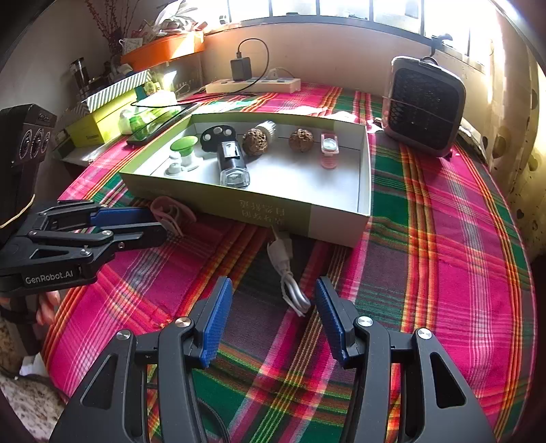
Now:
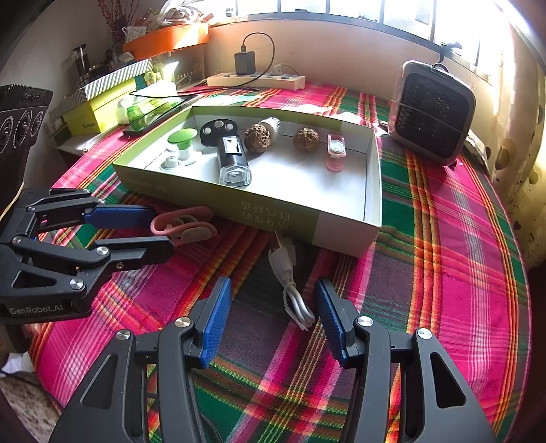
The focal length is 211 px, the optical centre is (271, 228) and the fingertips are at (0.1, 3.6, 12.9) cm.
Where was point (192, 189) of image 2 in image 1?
[195, 192]
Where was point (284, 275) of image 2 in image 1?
[281, 266]
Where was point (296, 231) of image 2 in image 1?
[292, 225]
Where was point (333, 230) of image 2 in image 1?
[327, 223]
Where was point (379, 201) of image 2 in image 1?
[368, 193]
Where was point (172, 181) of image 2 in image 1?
[177, 185]
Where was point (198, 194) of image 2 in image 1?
[201, 196]
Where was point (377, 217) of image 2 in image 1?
[366, 208]
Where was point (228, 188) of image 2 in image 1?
[227, 188]
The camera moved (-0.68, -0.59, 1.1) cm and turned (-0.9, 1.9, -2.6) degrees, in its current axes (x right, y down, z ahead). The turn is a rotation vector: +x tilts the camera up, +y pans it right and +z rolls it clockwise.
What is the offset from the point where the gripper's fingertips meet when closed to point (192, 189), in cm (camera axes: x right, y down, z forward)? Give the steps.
Match in image 1: (195, 192)
Lens distortion: small
Without the rotation = (195, 192) rotated by (0.9, -1.9, 2.6) degrees = (189, 184)
Disparity in y = 184 - 189 = -5 px, too small to triangulate
Estimated depth ≈ 14.4 cm
Right of the camera ≈ -5.8 cm
Down from the camera ≈ -2.8 cm
From the fingertips = (right, down, depth) - fingertips = (-5.8, -2.8, 14.4) - (0.1, 3.6, 12.9) = (-5.9, -6.4, 1.5) cm
Would the fingertips close on that exact spot? no
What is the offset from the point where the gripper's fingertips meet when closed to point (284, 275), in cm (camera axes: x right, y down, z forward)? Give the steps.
Match in image 1: (281, 266)
Lens distortion: small
Without the rotation = (281, 266) rotated by (0.9, -1.9, 2.6) degrees = (272, 263)
Disparity in x = 272 - 284 = -12 px
Pixels from centre = 272 - 271 = 1 px
Depth = (focal length × move right - pixels from centre × move ahead) / disparity = (211 × (-0.68) - 1 × 1.1) / (-12) = (-143.48 - 1.1) / (-12) = -144.58 / (-12) = 12.0 cm
Right of the camera = (x - centre x) × depth / focal length = (284 - 271) × 12.0 / 211 = 0.7 cm
Down from the camera = (y - centre y) × depth / focal length = (275 - 228) × 12.0 / 211 = 2.7 cm
From the fingertips = (right, down, depth) - fingertips = (0.7, 2.7, 12.0) - (0.1, 3.6, 12.9) = (0.6, -0.9, -0.9) cm
Would the fingertips close on that exact spot? maybe
